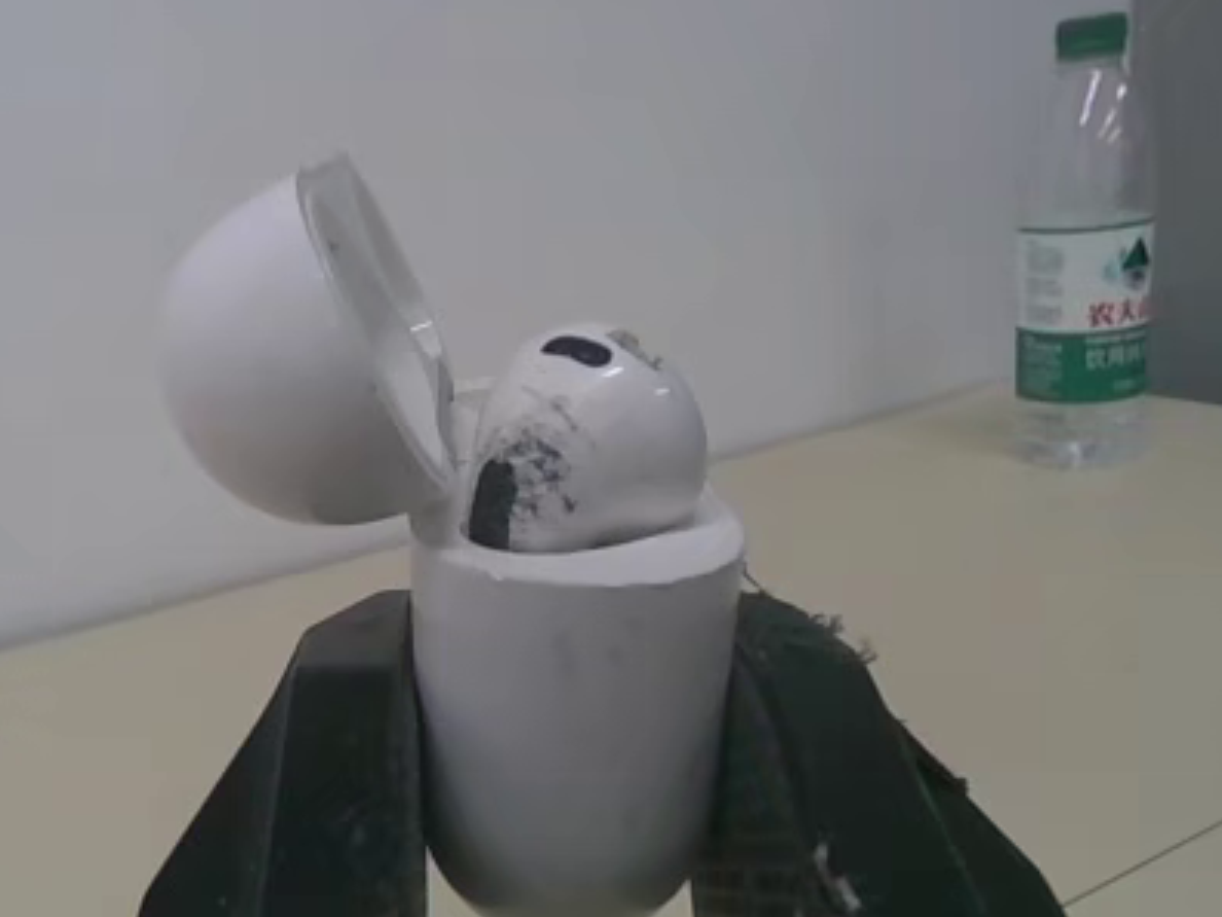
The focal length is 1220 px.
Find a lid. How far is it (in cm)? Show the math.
Location: (307, 384)
Edge pixels: (229, 217), (379, 518)
Span in pixels = √((379 - 229)² + (518 - 217)²) = 336 px
Actual span ≈ 1.9 cm
Depth = focal length × actual span / span in pixels = 1220 × 1.9 / 336 = 6.9 cm
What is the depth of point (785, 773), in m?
0.068
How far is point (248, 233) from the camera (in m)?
0.068
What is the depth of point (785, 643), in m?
0.077
